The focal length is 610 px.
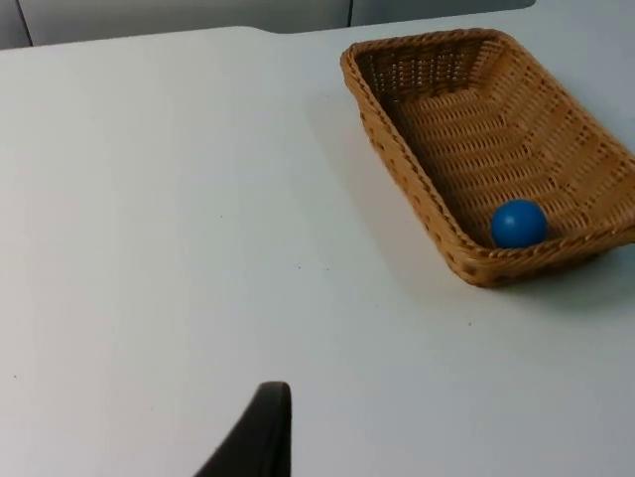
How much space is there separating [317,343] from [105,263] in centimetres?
18.5

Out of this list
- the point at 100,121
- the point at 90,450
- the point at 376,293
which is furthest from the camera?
the point at 100,121

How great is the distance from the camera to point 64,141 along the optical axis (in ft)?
1.944

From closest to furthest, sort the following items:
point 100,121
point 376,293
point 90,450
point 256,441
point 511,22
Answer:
1. point 256,441
2. point 90,450
3. point 376,293
4. point 100,121
5. point 511,22

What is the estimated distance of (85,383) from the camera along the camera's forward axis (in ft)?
1.384

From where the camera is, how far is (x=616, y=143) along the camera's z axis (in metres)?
0.542

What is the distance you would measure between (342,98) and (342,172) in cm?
12.1

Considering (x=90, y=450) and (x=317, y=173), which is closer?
(x=90, y=450)

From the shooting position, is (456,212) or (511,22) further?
(511,22)

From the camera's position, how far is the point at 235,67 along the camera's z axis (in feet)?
2.283

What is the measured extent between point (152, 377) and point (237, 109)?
32.1 cm

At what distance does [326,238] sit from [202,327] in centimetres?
13.5

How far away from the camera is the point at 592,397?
17.17 inches

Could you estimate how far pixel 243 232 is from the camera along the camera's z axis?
52.5 centimetres

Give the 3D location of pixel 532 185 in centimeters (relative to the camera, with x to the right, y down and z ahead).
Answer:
(19.9, -6.1, 57.8)

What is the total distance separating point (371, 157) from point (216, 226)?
0.571 feet

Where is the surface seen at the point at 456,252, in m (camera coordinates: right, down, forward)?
(0.102, 0.002, 0.460)

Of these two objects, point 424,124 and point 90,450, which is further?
point 424,124

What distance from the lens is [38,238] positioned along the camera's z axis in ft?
1.667

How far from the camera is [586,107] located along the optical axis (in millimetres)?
674

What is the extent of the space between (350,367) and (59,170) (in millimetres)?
330

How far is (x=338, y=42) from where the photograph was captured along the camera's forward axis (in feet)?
2.445

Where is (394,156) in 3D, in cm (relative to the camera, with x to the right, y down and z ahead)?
(6.5, -8.3, 54.4)
